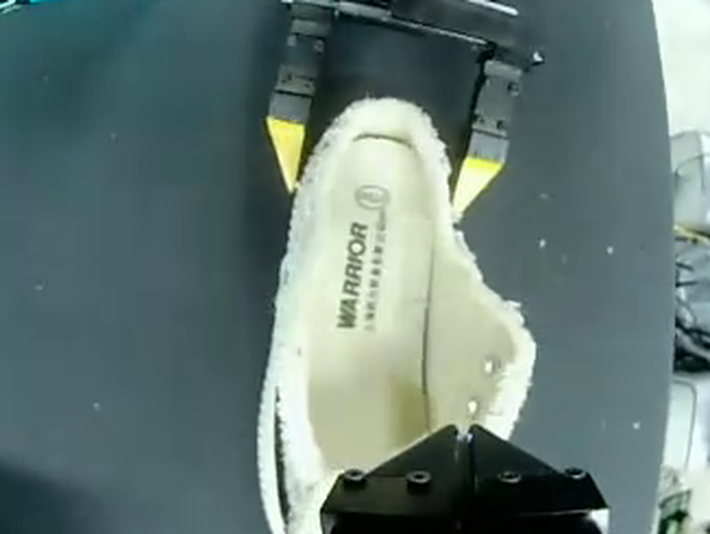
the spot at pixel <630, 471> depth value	26.2 cm
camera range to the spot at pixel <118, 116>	23.9 cm
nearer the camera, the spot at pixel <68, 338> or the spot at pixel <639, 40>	The spot at pixel <68, 338>
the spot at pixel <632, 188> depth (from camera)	27.7 cm
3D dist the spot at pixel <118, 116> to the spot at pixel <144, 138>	2.5 cm
